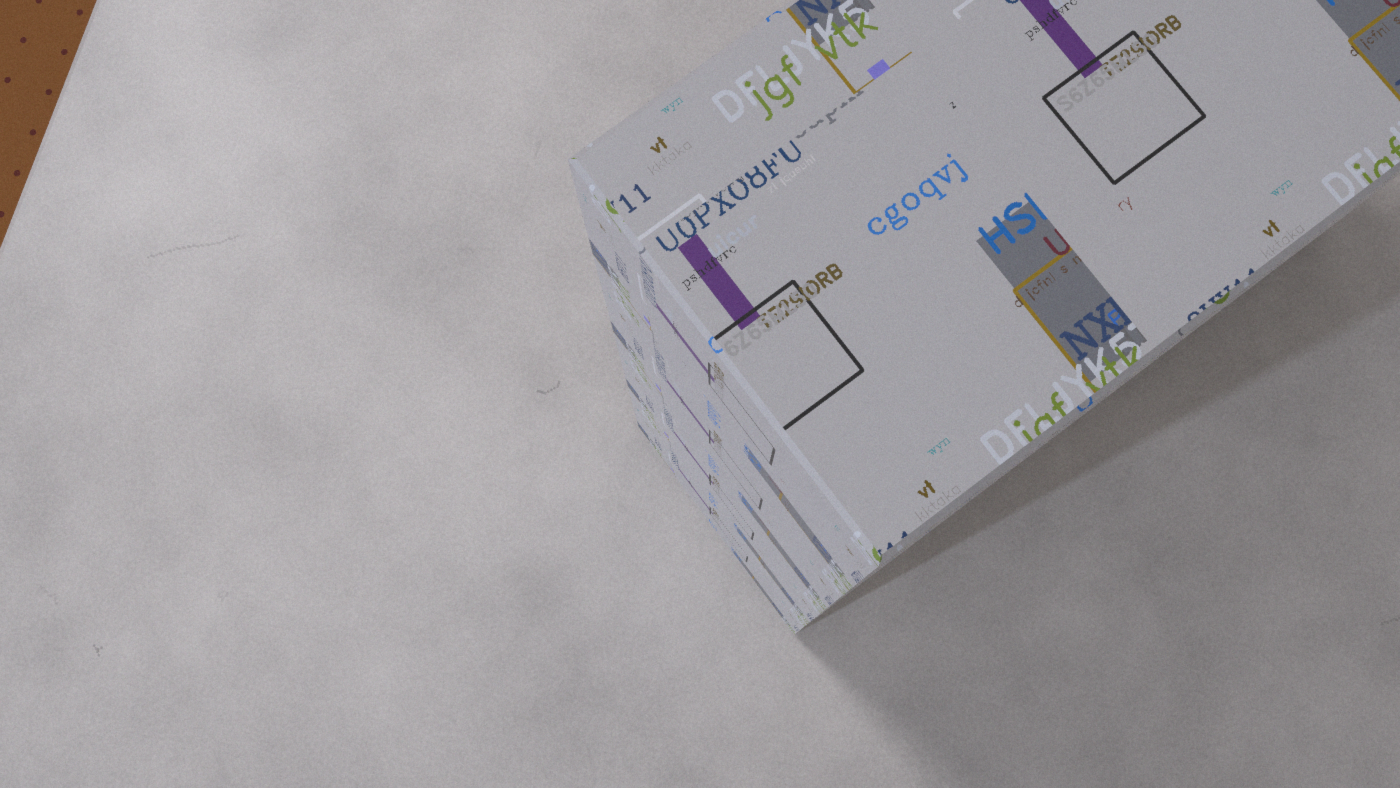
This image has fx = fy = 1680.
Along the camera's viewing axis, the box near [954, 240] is 19 centimetres out.
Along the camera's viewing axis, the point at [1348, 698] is 38 centimetres out.
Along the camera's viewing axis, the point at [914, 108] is 20 centimetres out.
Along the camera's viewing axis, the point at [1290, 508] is 39 centimetres out.
